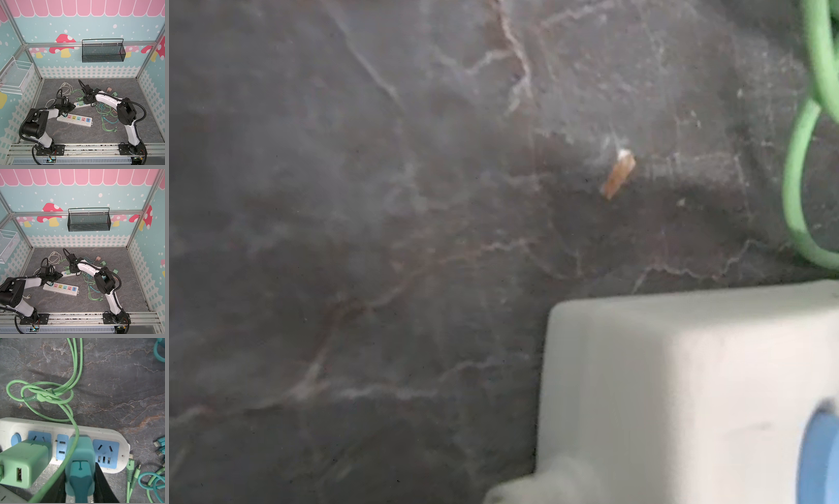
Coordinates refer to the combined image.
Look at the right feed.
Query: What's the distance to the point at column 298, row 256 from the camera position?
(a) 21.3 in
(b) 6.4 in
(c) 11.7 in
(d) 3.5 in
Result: d
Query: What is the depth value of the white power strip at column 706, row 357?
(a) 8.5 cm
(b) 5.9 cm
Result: a
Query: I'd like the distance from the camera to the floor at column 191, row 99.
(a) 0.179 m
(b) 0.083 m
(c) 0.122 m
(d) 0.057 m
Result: b
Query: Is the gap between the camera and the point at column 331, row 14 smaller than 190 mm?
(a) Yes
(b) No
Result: a
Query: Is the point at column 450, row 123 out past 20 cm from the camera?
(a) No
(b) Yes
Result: a
